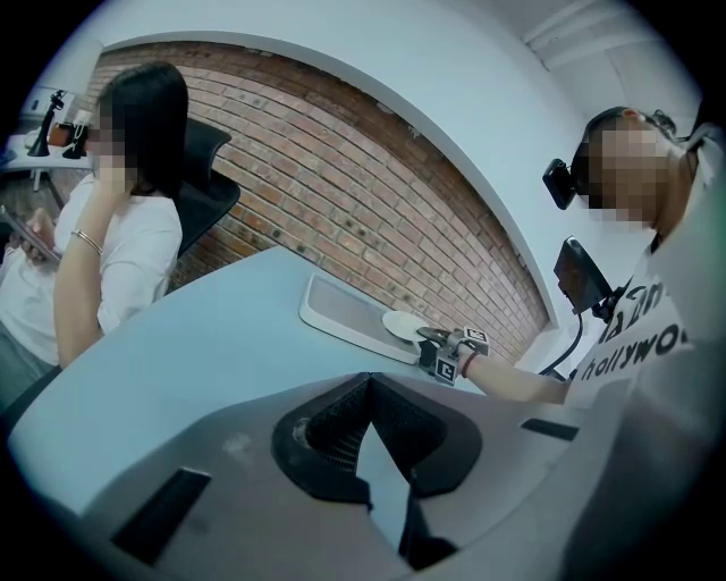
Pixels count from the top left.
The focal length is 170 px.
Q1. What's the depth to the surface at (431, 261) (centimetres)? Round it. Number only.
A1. 76

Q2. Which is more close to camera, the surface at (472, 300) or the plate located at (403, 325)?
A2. plate located at (403, 325)

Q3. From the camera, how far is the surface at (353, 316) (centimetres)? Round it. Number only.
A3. 41

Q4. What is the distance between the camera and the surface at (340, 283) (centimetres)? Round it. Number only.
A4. 68

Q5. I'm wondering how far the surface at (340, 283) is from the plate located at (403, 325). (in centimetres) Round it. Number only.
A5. 31

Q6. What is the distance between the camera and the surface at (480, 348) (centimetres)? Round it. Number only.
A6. 36

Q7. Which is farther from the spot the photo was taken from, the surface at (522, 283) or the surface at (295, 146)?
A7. surface at (522, 283)

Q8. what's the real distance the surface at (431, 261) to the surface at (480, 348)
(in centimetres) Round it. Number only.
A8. 49

